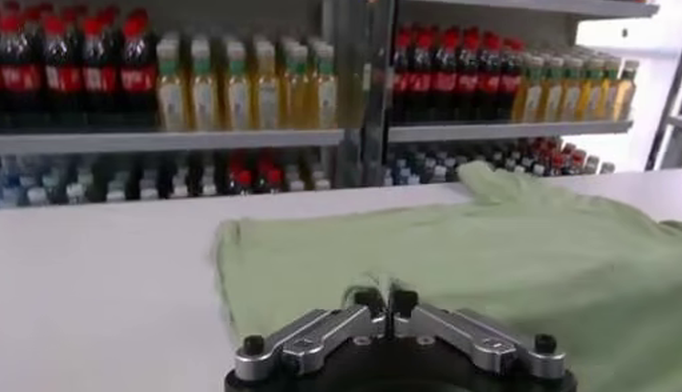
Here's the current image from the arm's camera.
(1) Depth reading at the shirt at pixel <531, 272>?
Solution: 16.5 inches.
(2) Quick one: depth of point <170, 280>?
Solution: 15.8 inches.
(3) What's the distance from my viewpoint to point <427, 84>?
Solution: 45.6 inches.
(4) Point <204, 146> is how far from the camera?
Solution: 40.8 inches.
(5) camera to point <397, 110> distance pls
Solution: 46.0 inches.
